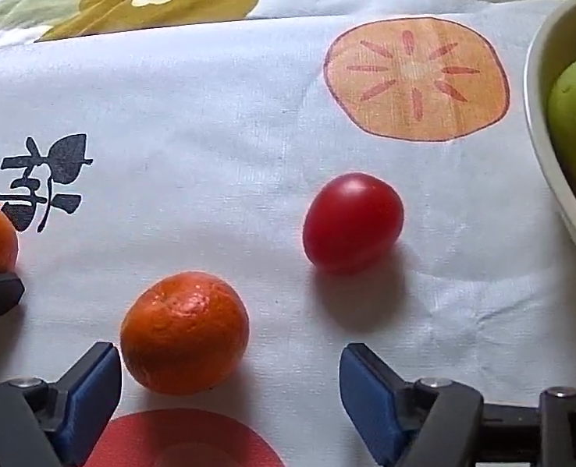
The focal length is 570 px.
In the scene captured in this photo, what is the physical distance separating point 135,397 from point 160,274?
1.81 inches

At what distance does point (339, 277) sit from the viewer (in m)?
0.196

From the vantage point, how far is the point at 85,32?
0.583 metres

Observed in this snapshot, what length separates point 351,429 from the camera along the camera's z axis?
16.8 cm

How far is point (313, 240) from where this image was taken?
0.615 ft

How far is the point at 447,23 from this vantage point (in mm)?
267

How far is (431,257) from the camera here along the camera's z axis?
7.75 inches

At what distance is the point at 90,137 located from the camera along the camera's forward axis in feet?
0.799

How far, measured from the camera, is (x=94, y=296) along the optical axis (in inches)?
7.87

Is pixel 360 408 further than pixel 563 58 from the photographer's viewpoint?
No

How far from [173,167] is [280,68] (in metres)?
0.069

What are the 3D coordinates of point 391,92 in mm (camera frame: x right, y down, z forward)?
(45, -60, 241)

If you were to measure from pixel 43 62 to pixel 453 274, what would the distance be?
22.8 cm

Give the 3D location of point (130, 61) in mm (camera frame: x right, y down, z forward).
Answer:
(-76, -85, 270)

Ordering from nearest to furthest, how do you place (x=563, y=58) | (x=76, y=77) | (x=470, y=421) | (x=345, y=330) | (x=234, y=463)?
(x=470, y=421) < (x=234, y=463) < (x=345, y=330) < (x=563, y=58) < (x=76, y=77)

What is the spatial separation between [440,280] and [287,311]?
2.07 inches

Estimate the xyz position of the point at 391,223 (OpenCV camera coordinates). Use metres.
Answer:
(0.033, -0.003, 0.186)

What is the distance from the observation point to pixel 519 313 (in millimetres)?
182

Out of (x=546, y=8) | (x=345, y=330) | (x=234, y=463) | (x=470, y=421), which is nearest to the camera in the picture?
(x=470, y=421)

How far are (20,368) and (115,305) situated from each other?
42 millimetres

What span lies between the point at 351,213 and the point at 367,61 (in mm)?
100

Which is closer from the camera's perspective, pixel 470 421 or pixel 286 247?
pixel 470 421
